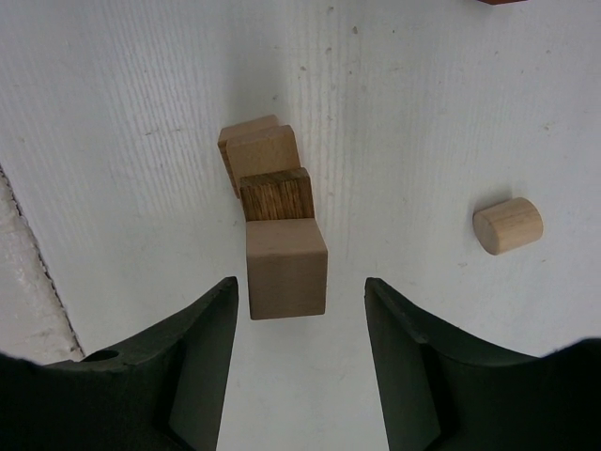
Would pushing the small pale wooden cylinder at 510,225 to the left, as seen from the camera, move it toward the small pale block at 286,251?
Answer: Yes.
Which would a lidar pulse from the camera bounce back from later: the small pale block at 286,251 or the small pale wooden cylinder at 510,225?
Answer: The small pale wooden cylinder.
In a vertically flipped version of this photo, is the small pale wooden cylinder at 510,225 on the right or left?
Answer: Right.
